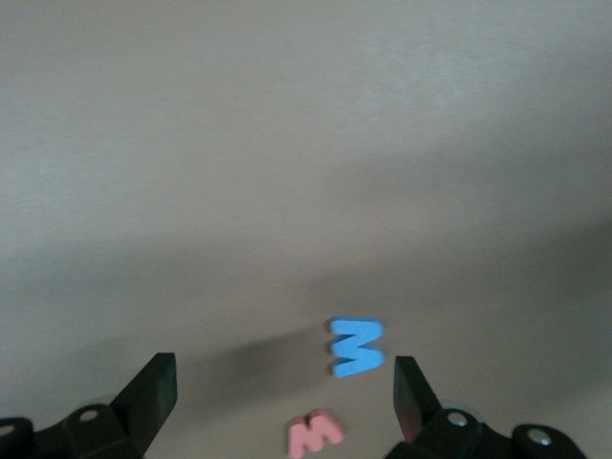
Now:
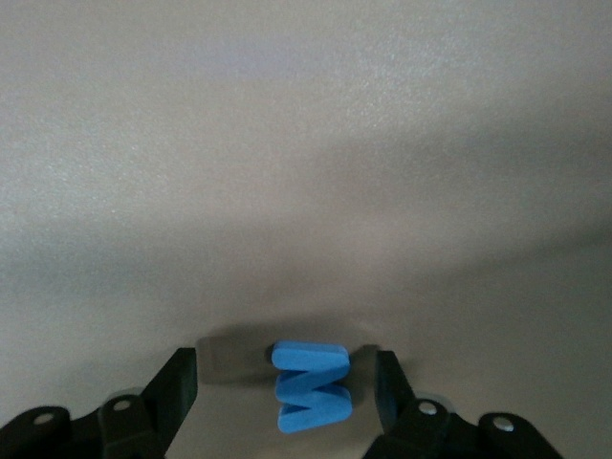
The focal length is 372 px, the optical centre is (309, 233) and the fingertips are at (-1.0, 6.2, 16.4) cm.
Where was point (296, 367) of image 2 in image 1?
[348, 332]
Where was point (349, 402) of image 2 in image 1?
[382, 355]
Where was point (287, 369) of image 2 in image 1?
[342, 334]
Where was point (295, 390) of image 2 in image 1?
[346, 348]
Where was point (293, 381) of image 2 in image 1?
[344, 342]
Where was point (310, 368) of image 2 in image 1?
[356, 332]
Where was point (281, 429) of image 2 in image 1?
[338, 374]
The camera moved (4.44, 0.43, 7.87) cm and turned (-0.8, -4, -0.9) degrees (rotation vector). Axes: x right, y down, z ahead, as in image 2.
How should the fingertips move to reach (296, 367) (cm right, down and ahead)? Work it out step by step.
Same point in image 1: (348, 332)
Lens distortion: small
With the camera's turn undone = (348, 332) rotated by (0.8, 4, 0.9) degrees = (373, 328)
Parallax in x = 373 − 296 = 77 px
Pixels from centre = 373 − 309 = 64 px
Depth = (focal length × move right − pixels from centre × move ahead) / parallax = (372 × 4.44 − 64 × 7.87) / 77 = (1651.68 − 503.68) / 77 = 1148 / 77 = 14.9 cm
Right of the camera = (x − centre x) × depth / focal length = (296 − 309) × 14.9 / 372 = -0.5 cm
Down from the camera = (y − centre y) × depth / focal length = (367 − 233) × 14.9 / 372 = 5.4 cm
Offset = (right, down, depth) − fingertips = (-0.5, 5.4, 14.9) − (-1.0, 6.2, 16.4) = (0.5, -0.8, -1.5) cm
Between the fingers? yes
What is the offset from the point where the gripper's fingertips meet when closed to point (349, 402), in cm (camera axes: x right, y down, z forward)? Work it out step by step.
Same point in image 1: (382, 355)
Lens distortion: small
With the camera's turn undone = (382, 355) rotated by (0.8, 4, 0.9) degrees = (407, 353)
Parallax in x = 407 − 349 = 58 px
Pixels from centre = 407 − 309 = 98 px
Depth = (focal length × move right − pixels from centre × move ahead) / parallax = (372 × 4.44 − 98 × 7.87) / 58 = (1651.68 − 771.26) / 58 = 880.42 / 58 = 15.2 cm
Right of the camera = (x − centre x) × depth / focal length = (349 − 309) × 15.2 / 372 = 1.6 cm
Down from the camera = (y − centre y) × depth / focal length = (402 − 233) × 15.2 / 372 = 6.9 cm
Offset = (right, down, depth) − fingertips = (1.6, 6.9, 15.2) − (-1.0, 6.2, 16.4) = (2.6, 0.7, -1.2) cm
Between the fingers? maybe
